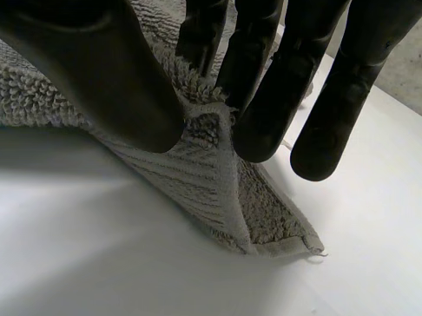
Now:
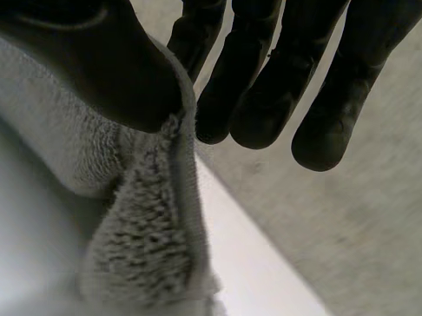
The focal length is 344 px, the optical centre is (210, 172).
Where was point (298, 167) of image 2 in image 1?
out of view
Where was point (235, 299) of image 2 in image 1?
out of view
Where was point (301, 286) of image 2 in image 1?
out of view
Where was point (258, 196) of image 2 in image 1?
out of view
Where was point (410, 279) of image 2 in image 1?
out of view
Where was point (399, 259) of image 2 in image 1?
out of view
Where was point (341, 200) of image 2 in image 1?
out of view
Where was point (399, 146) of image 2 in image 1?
out of view
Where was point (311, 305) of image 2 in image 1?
out of view
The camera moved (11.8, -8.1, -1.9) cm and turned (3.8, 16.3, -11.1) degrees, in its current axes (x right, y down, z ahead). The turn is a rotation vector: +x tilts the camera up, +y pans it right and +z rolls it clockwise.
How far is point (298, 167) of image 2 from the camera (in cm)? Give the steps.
In image 1: out of view, so can't triangulate
Depth ≈ 62.7 cm
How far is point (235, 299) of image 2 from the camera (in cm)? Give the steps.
In image 1: out of view, so can't triangulate
Depth ≈ 43.4 cm
